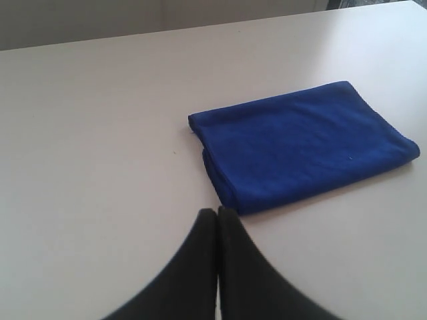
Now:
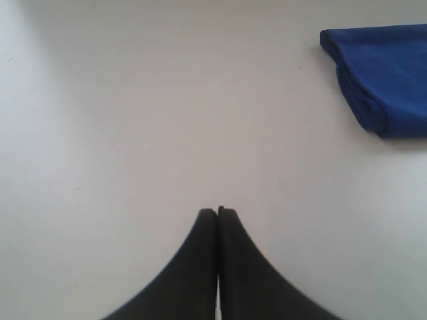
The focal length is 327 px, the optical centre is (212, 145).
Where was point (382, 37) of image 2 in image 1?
[234, 115]
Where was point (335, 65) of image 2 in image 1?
[203, 147]
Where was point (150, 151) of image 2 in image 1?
[50, 272]
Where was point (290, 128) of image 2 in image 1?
[170, 220]
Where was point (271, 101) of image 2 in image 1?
[153, 194]
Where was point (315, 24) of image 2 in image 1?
[184, 101]
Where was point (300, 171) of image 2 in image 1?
hidden
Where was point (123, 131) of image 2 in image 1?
[21, 255]
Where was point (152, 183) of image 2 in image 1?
[57, 307]
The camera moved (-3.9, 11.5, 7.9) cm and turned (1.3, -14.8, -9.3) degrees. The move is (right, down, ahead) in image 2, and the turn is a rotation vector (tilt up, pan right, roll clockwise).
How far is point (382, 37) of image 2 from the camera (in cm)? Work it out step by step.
Match in image 1: (234, 115)
Lens distortion: small
Corrected for the turn = (234, 115) rotated by (-1.3, 14.8, 9.3) degrees = (326, 132)
Parallax in y = 132 - 37 = 95 px
Pixels from centre = 132 - 145 = -13 px
Depth = (focal length * move down - pixels from centre * move ahead) / parallax = (327 * 11.5 - (-13) * 7.9) / 95 = (3760.5 - (-102.7)) / 95 = 3863.2 / 95 = 40.7 cm
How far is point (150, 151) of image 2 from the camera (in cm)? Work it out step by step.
Match in image 1: (50, 272)
Lens distortion: small
Corrected for the turn = (50, 272) rotated by (-1.3, 14.8, 9.3) degrees = (127, 249)
Parallax in y = 249 - 151 = 98 px
Pixels from centre = 249 - 145 = 104 px
Depth = (focal length * move down - pixels from centre * move ahead) / parallax = (327 * 11.5 - 104 * 7.9) / 98 = (3760.5 - 821.6) / 98 = 2938.9 / 98 = 30.0 cm
